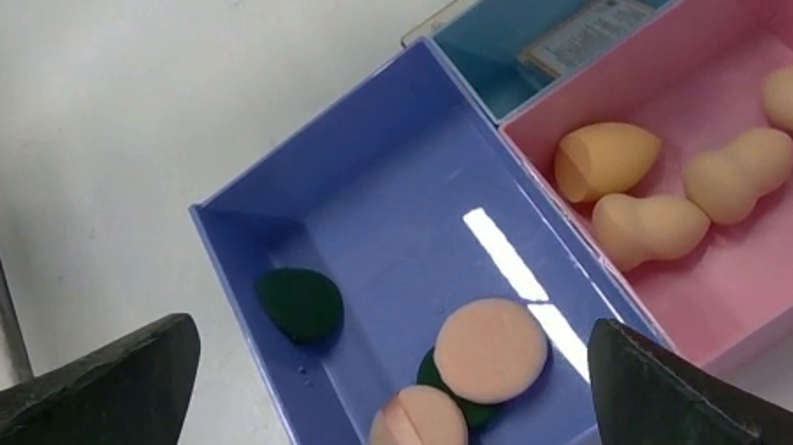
> Give me the fingertip distance to the pink palette at (781, 4). Use inches.
12.6 inches
